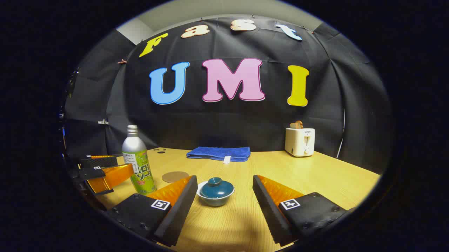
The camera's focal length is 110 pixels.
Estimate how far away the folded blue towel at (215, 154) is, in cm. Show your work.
Actual span ≈ 35.6 cm
Endpoints: (186, 154), (250, 154)
Span in pixels = 250 - 186 = 64 px
Depth = focal length · actual span / span in pixels = 110 · 35.6 / 64 = 61.2 cm
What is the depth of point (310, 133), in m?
0.44
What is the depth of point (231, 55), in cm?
57.7
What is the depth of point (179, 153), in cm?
68.6
